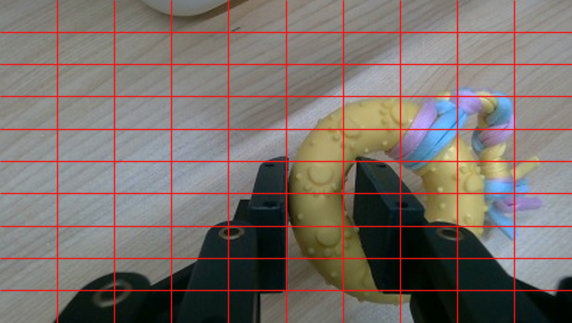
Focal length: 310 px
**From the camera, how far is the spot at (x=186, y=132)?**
Close to 164 mm.

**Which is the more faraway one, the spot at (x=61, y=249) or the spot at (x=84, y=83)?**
The spot at (x=84, y=83), I'd say.

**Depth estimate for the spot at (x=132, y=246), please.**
I'd say 149 mm.

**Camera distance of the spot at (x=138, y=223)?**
152 mm from the camera.

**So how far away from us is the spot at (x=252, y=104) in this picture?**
It's roughly 169 mm from the lens.

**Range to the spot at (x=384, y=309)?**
It's 141 mm away.

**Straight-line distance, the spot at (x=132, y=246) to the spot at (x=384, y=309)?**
It's about 122 mm.

